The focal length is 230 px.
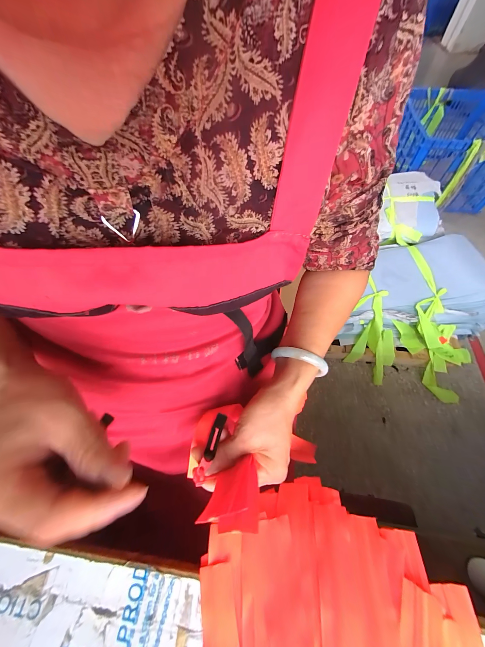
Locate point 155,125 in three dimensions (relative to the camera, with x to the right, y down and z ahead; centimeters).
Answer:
(-5.2, -11.9, 13.8)

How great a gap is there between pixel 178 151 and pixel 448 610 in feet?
1.442

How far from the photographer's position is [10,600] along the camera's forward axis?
21.8 cm

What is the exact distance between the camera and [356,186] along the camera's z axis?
19.6 cm

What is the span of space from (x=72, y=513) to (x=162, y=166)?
8.20 inches

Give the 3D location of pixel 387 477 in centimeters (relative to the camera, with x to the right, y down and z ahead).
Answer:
(54.7, 57.8, 87.1)

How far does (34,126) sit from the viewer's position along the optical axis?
127 millimetres

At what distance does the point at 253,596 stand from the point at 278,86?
1.297 ft

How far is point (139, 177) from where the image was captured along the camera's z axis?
0.152 m

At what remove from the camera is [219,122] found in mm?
143

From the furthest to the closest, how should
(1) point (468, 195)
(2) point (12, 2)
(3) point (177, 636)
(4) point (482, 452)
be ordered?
(1) point (468, 195) → (4) point (482, 452) → (3) point (177, 636) → (2) point (12, 2)

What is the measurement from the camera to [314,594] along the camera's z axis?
0.201 m

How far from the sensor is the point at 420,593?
21.0 cm

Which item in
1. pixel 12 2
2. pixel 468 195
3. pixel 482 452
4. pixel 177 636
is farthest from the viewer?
pixel 468 195

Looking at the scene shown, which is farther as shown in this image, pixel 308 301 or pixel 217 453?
pixel 308 301

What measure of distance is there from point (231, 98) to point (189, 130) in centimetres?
3.0

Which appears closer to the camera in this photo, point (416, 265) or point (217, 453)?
point (217, 453)

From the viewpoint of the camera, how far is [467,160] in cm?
131.5

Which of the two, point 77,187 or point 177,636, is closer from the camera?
point 77,187

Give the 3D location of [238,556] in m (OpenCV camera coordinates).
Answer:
(-0.004, 0.228, 0.227)

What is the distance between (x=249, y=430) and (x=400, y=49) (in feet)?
0.997

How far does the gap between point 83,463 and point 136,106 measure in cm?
21.4

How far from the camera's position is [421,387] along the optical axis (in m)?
1.052
